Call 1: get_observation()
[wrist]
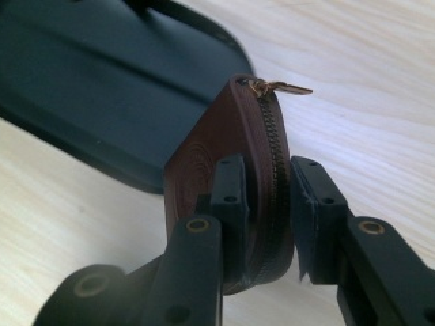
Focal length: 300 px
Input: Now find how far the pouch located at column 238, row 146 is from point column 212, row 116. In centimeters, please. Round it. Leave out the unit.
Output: 4
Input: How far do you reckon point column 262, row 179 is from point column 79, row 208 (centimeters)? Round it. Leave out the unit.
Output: 24
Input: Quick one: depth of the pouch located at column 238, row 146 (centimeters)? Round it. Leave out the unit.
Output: 12
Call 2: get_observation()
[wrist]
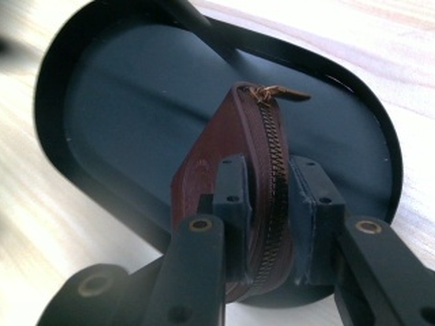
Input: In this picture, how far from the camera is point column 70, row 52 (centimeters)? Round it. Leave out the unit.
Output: 28
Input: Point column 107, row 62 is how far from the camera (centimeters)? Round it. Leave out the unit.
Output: 27
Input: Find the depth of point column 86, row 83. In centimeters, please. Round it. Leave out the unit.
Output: 28
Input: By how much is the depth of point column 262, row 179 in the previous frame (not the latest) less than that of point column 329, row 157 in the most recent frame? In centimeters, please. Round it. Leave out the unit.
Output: 8
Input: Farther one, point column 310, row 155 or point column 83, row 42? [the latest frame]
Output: point column 83, row 42
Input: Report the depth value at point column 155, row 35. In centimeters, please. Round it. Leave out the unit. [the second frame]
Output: 25
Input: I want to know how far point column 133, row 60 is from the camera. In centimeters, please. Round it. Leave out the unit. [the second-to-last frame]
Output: 28
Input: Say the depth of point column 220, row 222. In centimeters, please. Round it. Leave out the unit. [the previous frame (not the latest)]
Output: 8
